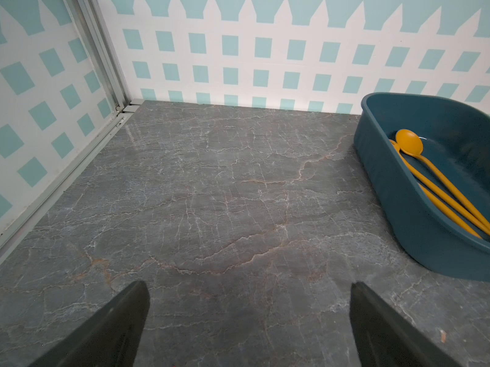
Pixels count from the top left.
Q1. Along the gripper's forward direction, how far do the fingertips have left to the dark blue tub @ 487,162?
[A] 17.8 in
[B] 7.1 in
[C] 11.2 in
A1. [B]

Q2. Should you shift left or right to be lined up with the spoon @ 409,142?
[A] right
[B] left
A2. [A]

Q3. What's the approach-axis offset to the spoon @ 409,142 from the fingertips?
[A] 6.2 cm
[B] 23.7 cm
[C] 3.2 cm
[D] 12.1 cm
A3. [B]

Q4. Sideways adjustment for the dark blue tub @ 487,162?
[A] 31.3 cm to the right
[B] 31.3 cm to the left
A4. [A]

